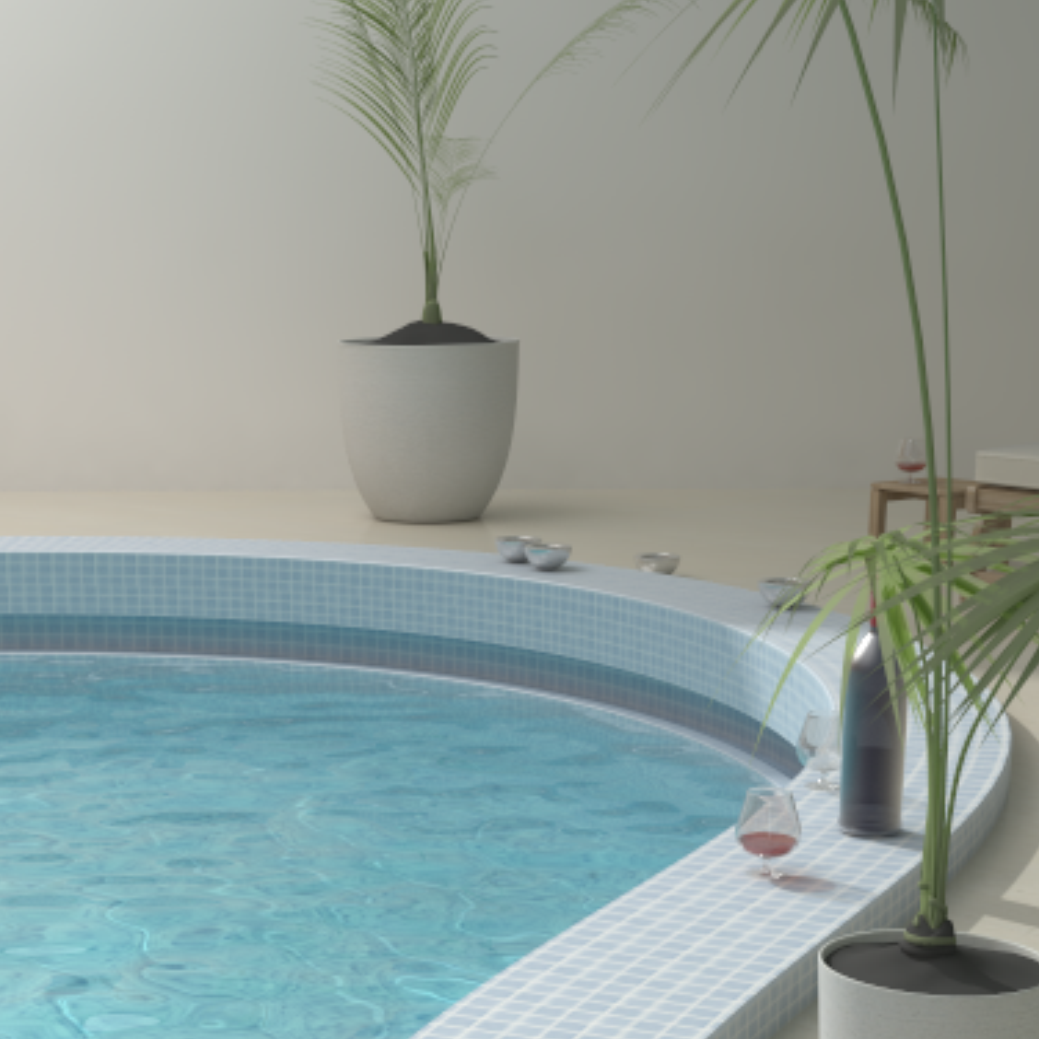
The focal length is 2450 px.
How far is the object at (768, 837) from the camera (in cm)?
388.5
